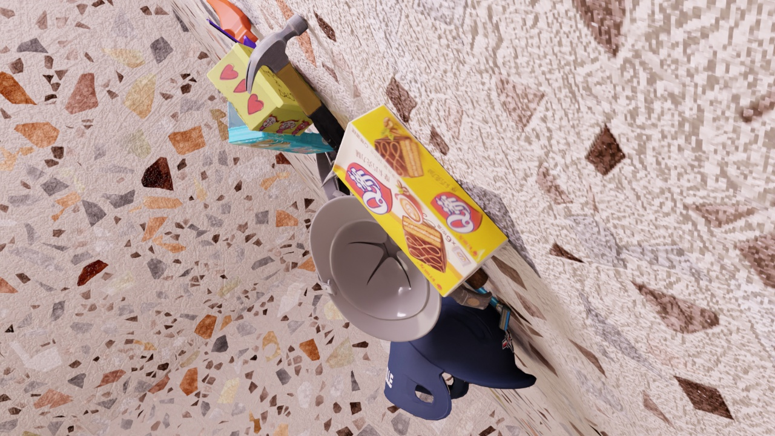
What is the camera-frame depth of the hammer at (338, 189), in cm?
89.3
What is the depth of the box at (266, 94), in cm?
93.3
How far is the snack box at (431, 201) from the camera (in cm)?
69.8
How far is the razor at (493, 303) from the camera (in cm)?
96.2
